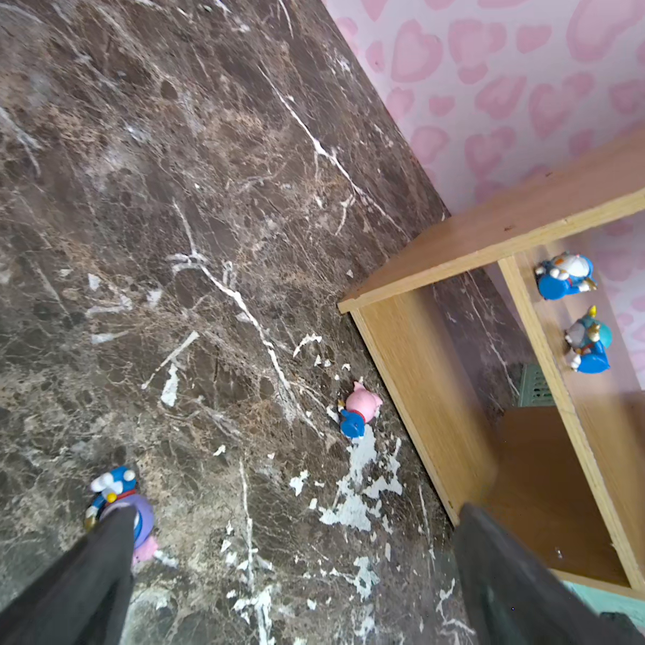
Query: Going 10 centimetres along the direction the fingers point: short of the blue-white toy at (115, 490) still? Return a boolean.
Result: False
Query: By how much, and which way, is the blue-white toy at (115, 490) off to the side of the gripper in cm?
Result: 10.6 to the left
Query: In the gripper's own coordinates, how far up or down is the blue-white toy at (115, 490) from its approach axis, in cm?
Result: 8.9 down
